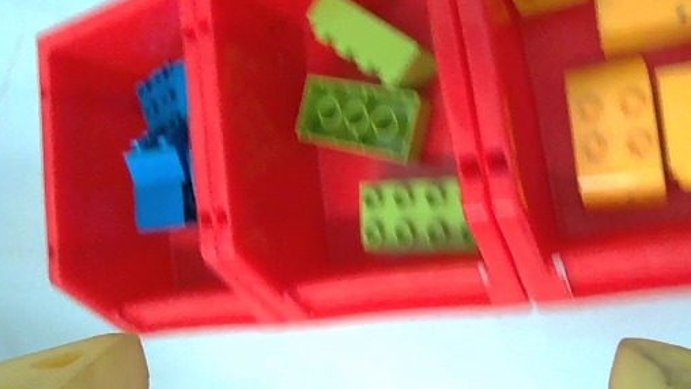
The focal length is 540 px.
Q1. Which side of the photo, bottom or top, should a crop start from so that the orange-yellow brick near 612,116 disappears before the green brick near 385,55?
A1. Bottom

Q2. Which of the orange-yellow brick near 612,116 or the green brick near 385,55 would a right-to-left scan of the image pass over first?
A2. The orange-yellow brick

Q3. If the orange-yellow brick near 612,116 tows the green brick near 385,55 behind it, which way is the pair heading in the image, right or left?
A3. Right

